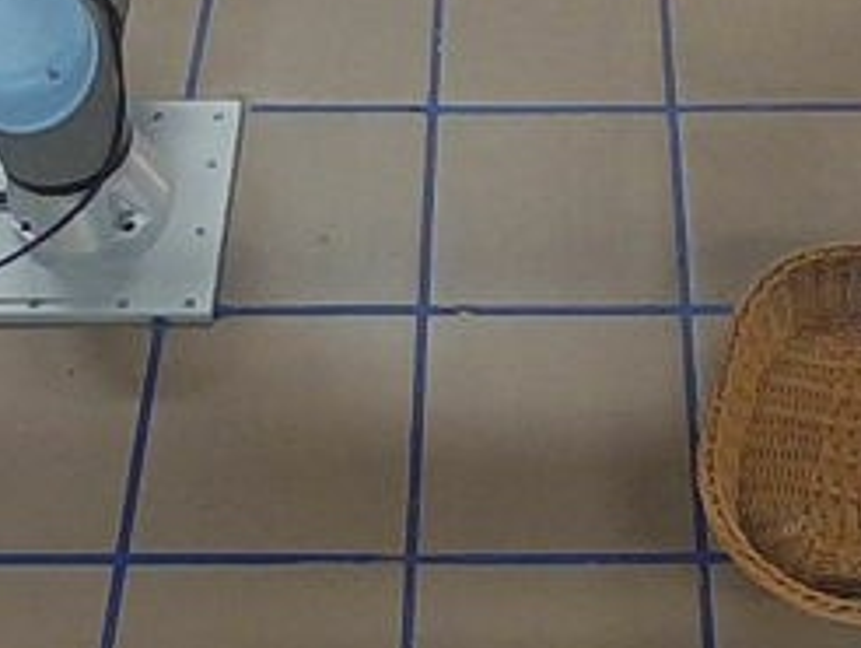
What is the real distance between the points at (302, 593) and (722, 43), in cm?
71.2
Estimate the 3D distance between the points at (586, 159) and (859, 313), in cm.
30.8
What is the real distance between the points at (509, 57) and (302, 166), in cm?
24.5
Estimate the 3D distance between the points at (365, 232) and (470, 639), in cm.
41.2
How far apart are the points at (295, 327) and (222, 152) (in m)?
0.210
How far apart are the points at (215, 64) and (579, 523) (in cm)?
63.0
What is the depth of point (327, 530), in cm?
107.9
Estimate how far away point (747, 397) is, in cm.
110.3
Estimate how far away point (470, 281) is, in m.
1.198
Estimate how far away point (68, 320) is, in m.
1.178
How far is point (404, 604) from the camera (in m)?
1.044
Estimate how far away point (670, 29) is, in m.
1.355
